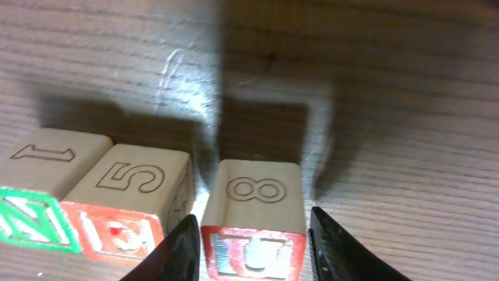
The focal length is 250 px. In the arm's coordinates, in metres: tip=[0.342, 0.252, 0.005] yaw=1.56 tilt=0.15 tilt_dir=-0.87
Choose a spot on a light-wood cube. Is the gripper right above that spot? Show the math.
Light-wood cube: pixel (253, 229)
Spot straight below the gripper: (246, 232)
Offset right in the picture ≈ 0.004 m
Offset up in the picture ≈ 0.019 m
Picture right, in the arm's axes = (cos(yaw), sin(yaw)) = (cos(1.56), sin(1.56)) = (0.011, 1.000)
Picture up, in the arm's axes = (-sin(yaw), cos(yaw)) = (-1.000, 0.011)
Move = offset right · picture right + offset up · picture up = 0.004 · (0.011, 1.000) + 0.019 · (-1.000, 0.011) = (-0.019, 0.004) m
Target = tip + move = (0.342, 0.252) + (-0.019, 0.004) = (0.323, 0.256) m
Length of the move = √((-0.019)² + 0.004²) = 0.019 m
Lined up (within 0.02 m)? 0.019 < 0.02, so yes
